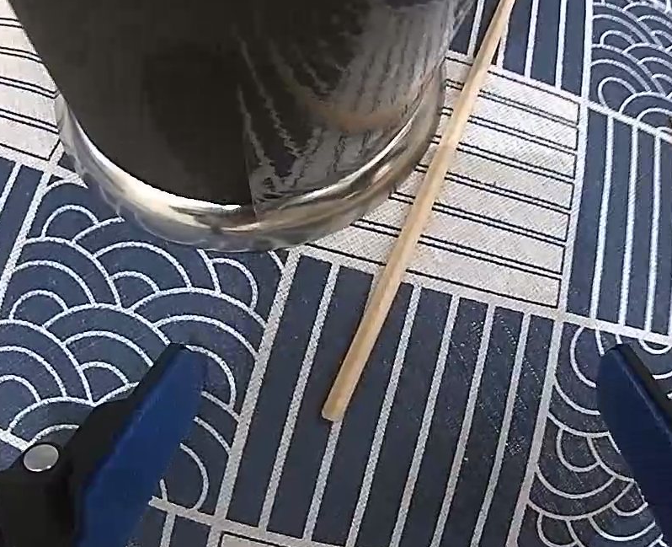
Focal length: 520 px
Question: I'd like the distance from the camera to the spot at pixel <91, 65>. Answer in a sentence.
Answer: The spot at pixel <91, 65> sits about 2.8 in away.

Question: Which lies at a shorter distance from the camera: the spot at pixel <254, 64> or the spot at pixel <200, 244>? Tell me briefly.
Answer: Looks like the spot at pixel <254, 64>.

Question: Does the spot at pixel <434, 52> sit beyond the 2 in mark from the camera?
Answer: yes

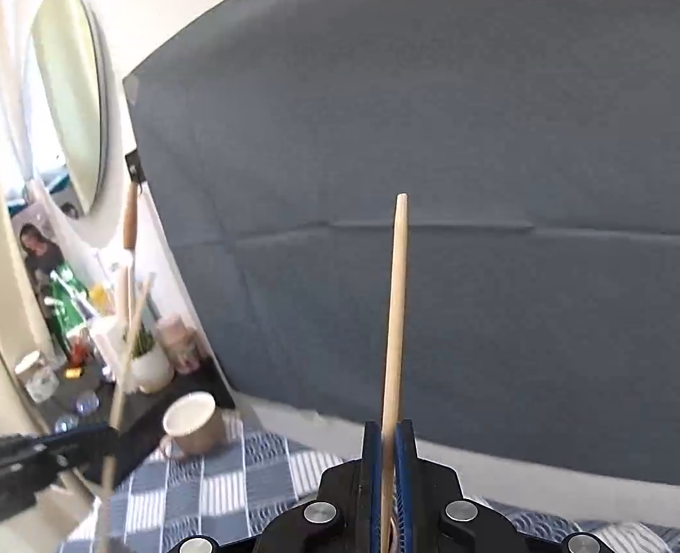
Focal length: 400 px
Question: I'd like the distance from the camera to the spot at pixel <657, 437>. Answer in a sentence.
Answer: The spot at pixel <657, 437> sits about 11.7 in away.

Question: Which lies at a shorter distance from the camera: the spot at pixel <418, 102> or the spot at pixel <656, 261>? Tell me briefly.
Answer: Looks like the spot at pixel <656, 261>.

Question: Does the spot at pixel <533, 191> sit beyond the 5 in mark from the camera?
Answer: yes

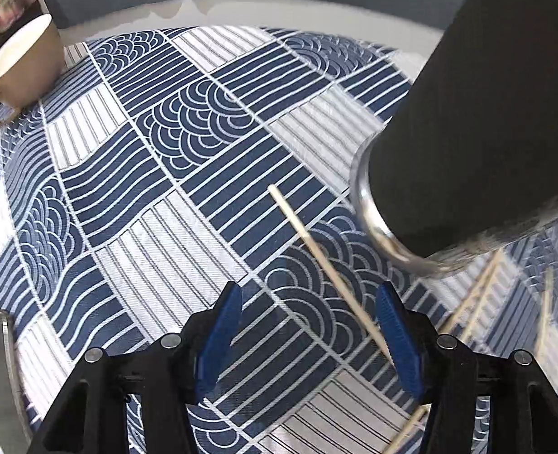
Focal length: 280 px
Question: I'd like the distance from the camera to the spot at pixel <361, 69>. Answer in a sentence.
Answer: The spot at pixel <361, 69> sits about 8.4 in away.

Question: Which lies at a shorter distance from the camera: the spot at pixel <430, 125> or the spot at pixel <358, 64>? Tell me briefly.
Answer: Looks like the spot at pixel <430, 125>.

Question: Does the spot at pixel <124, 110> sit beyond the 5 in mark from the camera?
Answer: yes

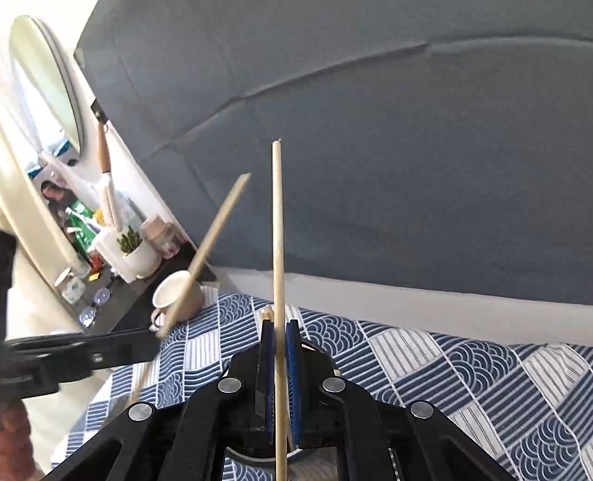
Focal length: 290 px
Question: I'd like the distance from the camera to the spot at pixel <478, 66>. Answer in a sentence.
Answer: The spot at pixel <478, 66> sits about 6.5 in away.

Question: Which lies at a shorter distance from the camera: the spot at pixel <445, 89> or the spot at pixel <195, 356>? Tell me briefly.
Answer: Looks like the spot at pixel <445, 89>.

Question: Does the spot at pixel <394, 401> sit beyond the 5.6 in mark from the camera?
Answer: yes

